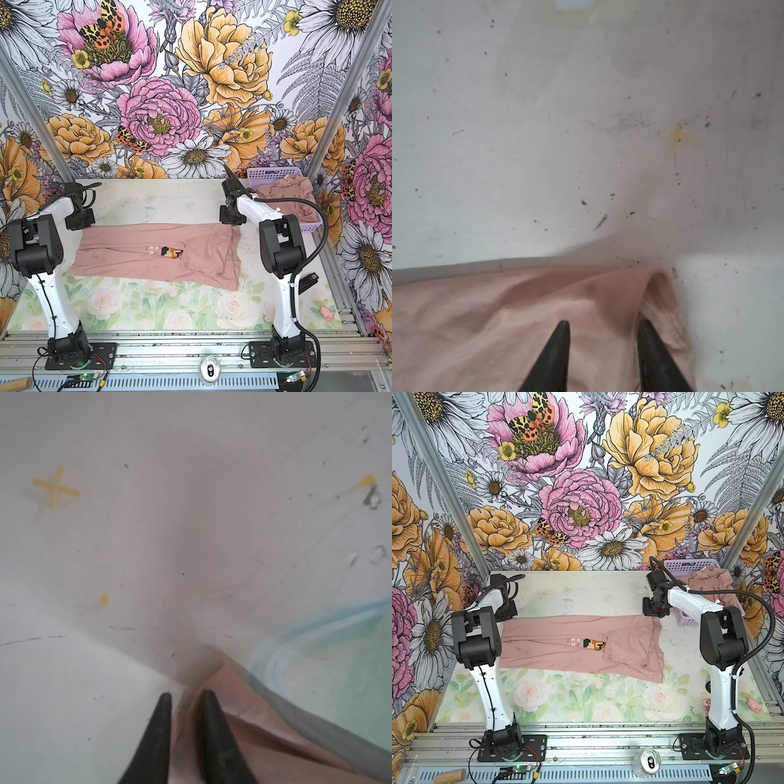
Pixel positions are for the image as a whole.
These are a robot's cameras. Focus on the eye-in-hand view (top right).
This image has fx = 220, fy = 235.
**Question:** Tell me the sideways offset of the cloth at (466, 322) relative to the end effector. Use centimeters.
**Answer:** left: 8.3

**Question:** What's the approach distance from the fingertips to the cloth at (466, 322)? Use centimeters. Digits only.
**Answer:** 3.0

